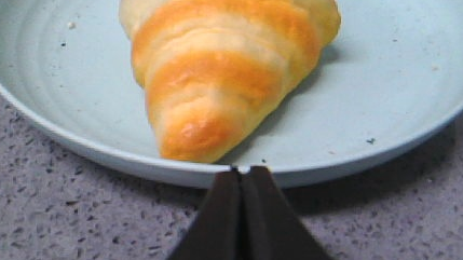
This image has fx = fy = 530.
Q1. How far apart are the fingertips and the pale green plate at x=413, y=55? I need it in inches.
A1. Roughly 5.1 inches

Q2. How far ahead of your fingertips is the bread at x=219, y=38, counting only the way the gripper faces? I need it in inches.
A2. Roughly 2.6 inches

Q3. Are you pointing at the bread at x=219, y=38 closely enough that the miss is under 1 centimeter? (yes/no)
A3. No

